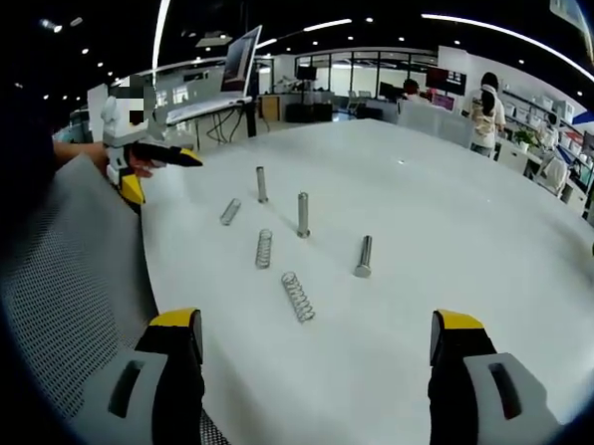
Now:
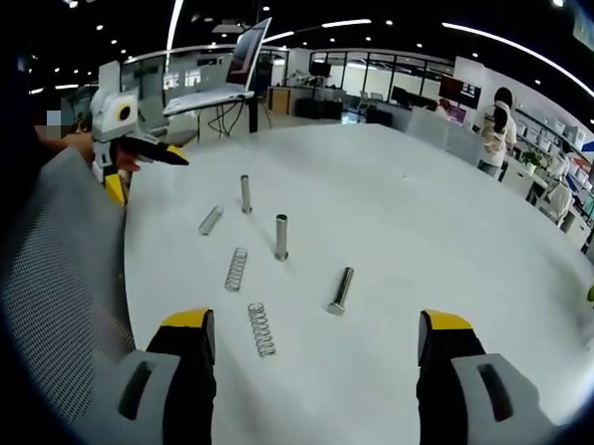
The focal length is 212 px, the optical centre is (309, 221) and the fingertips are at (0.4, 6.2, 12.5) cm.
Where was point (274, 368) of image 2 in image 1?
[314, 332]
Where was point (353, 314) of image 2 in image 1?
[378, 275]
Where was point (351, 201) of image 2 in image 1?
[358, 184]
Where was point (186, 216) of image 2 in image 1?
[205, 212]
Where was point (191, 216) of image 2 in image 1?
[210, 211]
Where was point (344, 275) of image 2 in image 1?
[365, 243]
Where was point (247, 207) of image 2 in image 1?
[263, 198]
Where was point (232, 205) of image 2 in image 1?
[248, 198]
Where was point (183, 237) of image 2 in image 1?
[205, 229]
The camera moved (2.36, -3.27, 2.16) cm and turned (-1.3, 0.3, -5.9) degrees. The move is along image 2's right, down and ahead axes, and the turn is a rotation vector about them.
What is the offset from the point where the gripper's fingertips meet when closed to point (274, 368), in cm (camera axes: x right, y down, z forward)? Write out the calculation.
Same point in image 1: (314, 332)
Lens distortion: too large to triangulate
Depth ≈ 14.4 cm
Right of the camera ≈ -2.9 cm
Down from the camera ≈ 12.4 cm
From the fingertips = (right, down, depth) − fingertips = (-2.9, 12.4, 14.4) − (0.4, 6.2, 12.5) = (-3.3, 6.2, 1.9) cm
Between the fingers? no
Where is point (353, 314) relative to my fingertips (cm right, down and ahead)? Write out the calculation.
Same point in image 1: (378, 275)
Lens distortion: too large to triangulate
Depth ≈ 19.5 cm
Right of the camera ≈ 4.4 cm
Down from the camera ≈ 9.3 cm
From the fingertips = (right, down, depth) − fingertips = (4.4, 9.3, 19.5) − (0.4, 6.2, 12.5) = (4.0, 3.1, 7.0) cm
Between the fingers? no
